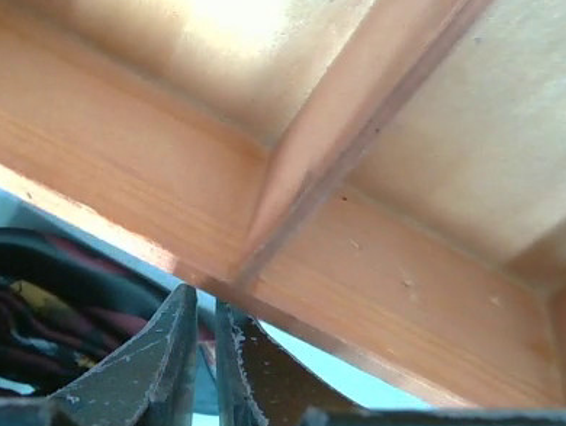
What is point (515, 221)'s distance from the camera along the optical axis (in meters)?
0.147

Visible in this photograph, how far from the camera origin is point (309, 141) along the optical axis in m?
0.109

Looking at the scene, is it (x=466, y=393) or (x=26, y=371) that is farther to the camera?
(x=26, y=371)

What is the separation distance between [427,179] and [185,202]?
0.199 feet

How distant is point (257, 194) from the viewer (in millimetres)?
131

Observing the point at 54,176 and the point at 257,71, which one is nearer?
the point at 54,176

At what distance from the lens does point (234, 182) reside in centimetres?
13.0

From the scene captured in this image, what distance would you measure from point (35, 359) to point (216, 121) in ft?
0.395

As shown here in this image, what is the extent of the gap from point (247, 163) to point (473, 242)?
63mm

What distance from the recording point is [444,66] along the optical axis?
123 mm

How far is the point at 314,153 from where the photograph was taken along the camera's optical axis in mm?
102

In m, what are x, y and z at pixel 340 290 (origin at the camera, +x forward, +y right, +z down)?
(0.125, 0.012, 0.017)

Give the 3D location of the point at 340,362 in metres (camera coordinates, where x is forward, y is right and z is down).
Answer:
(0.206, 0.020, 0.053)

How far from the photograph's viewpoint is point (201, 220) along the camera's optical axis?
117 mm

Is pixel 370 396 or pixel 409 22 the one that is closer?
pixel 409 22

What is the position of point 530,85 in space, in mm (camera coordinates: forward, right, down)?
(123, 50, -26)

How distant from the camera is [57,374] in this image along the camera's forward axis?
201 millimetres

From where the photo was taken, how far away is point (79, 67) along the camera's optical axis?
12.7 cm

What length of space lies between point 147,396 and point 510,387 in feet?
0.296

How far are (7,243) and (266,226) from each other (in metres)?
0.108

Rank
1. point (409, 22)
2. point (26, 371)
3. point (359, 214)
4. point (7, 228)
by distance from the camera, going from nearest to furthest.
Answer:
point (409, 22) < point (359, 214) < point (7, 228) < point (26, 371)

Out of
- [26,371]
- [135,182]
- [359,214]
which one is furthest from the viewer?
[26,371]

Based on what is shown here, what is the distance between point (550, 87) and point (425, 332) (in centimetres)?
5.7
